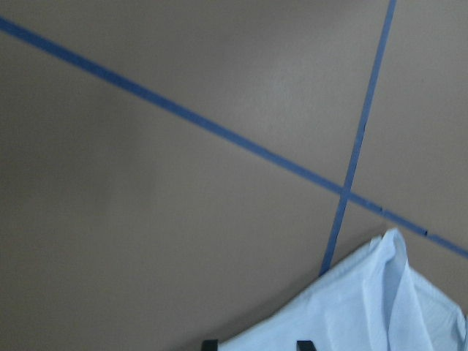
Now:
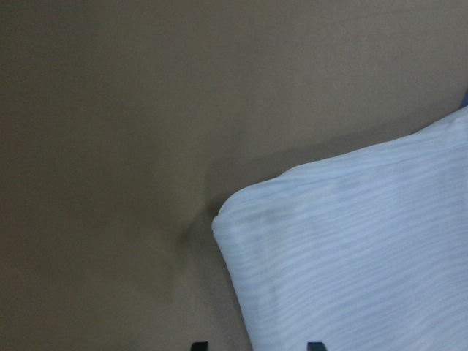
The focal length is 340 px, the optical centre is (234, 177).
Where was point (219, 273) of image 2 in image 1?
out of view
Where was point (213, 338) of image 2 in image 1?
out of view
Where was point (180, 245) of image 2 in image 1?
out of view
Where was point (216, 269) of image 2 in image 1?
out of view
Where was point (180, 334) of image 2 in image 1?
out of view
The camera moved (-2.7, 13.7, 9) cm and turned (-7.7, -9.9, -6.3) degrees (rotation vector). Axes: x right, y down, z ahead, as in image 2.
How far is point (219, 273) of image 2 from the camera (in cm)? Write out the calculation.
In image 1: out of view, so can't triangulate
Depth by eye ≈ 18.9 cm
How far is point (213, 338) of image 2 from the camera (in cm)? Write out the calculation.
In image 1: out of view, so can't triangulate
Depth by eye ≈ 18.9 cm
